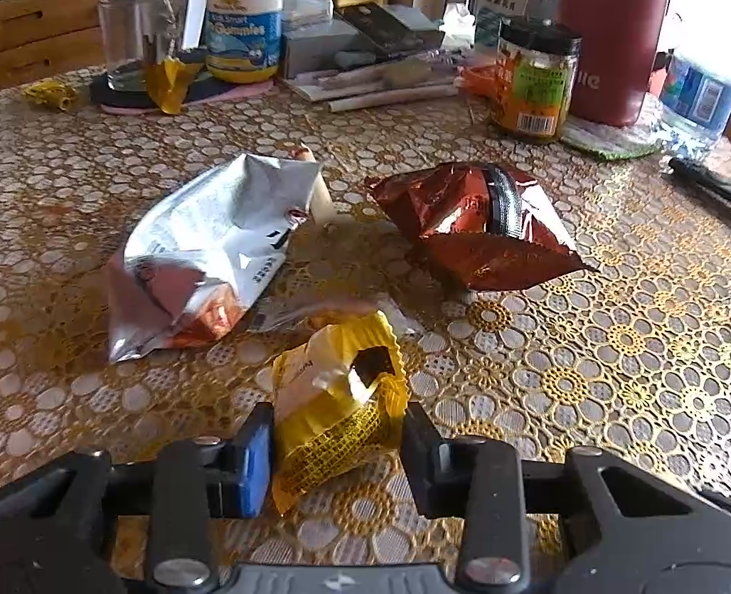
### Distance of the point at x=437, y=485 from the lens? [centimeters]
about 10.5 cm

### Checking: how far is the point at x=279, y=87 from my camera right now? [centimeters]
about 41.2 cm

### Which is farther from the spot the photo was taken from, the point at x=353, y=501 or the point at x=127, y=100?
the point at x=127, y=100

